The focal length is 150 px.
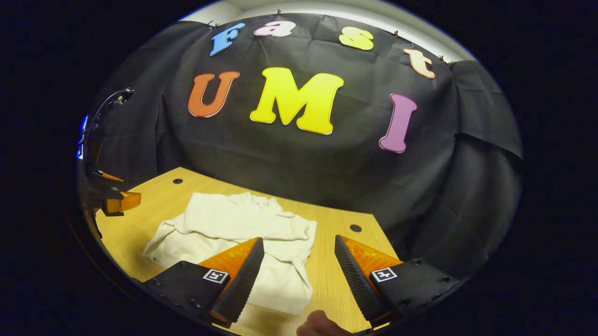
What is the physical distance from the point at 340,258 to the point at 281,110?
614 mm

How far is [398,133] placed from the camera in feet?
1.797

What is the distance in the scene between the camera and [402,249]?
65.0 cm

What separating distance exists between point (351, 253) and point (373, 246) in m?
0.486

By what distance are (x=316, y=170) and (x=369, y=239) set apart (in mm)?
409

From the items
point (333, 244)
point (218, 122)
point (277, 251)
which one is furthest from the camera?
point (218, 122)

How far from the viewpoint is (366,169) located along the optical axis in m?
0.630

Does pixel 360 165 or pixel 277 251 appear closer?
pixel 277 251

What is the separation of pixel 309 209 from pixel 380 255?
593 mm

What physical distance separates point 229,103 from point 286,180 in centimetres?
50.2

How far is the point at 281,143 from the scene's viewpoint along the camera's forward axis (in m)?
0.629

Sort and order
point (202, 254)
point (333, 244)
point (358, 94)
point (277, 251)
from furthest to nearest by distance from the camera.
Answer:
point (358, 94) → point (333, 244) → point (277, 251) → point (202, 254)

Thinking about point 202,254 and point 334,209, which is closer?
point 202,254

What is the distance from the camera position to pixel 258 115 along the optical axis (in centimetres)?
59.2

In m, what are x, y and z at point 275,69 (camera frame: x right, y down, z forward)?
(-0.110, -0.526, 0.515)

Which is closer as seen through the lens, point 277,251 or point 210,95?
point 277,251

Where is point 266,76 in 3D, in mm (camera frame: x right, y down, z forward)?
(-150, -490, 527)

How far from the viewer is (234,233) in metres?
0.396

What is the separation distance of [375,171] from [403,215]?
1.273 feet

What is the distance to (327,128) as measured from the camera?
0.584 meters

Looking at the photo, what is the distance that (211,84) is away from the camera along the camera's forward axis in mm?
539

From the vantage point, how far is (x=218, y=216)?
0.454 meters

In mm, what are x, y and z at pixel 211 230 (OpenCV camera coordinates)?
(-274, 205, 374)
